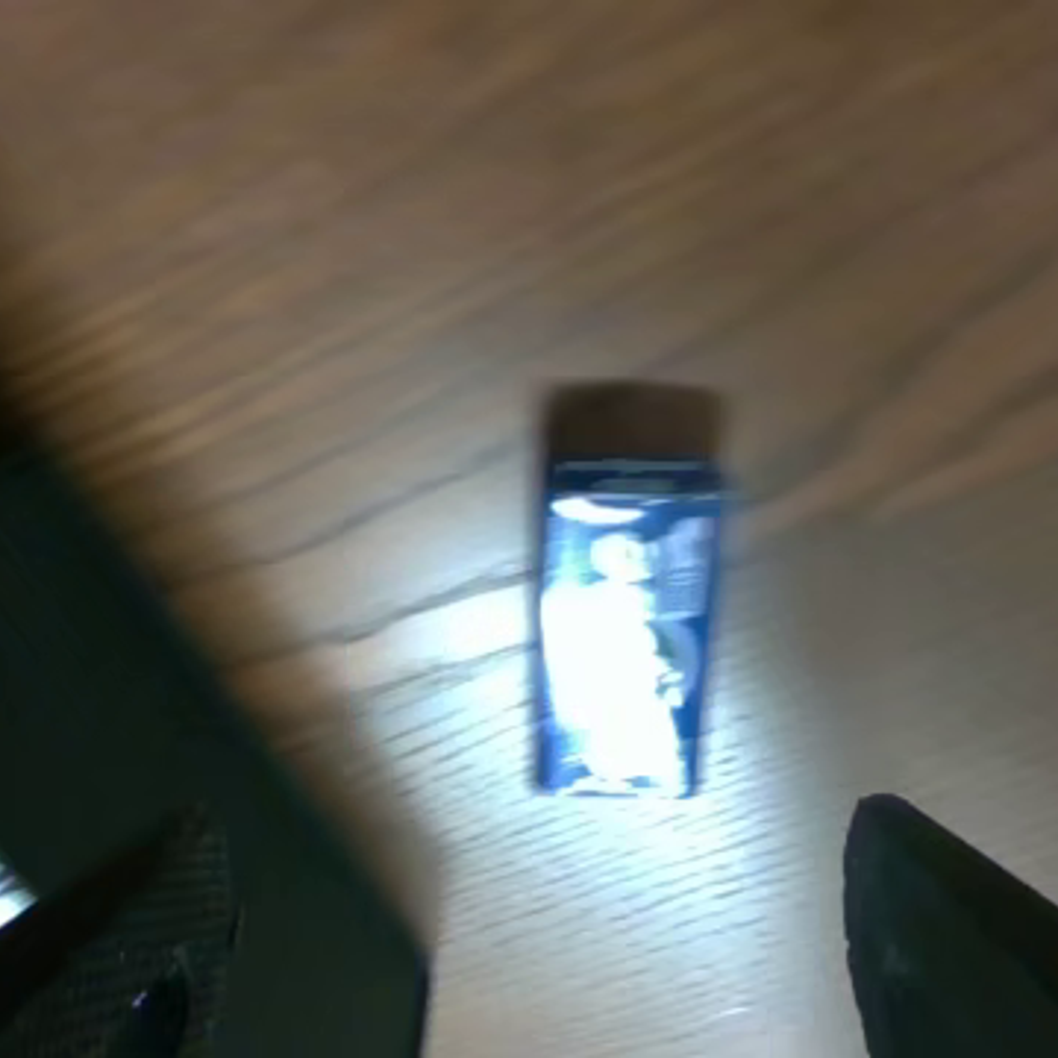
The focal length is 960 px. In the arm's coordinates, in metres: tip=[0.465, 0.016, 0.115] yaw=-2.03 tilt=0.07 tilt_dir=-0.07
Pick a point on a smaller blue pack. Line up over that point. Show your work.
Smaller blue pack: pixel (633, 509)
Spot straight below the gripper: (539, 514)
Offset right in the picture ~ 0.018 m
Offset up in the picture ~ 0.001 m
Picture right, in the arm's axes = (cos(yaw), sin(yaw)) = (cos(-2.03), sin(-2.03)) = (-0.443, -0.896)
Picture up, in the arm's axes = (-sin(yaw), cos(yaw)) = (0.896, -0.443)
Move = offset right * picture right + offset up * picture up = 0.018 * (-0.443, -0.896) + 0.001 * (0.896, -0.443) = (-0.007, -0.017) m
New position = tip + move = (0.465, 0.016) + (-0.007, -0.017) = (0.458, -0.001) m
Distance to move = sqrt((-0.007)**2 + (-0.017)**2) = 0.018 m
Lined up before the move (within 0.02 m)? 0.018 < 0.02, so yes
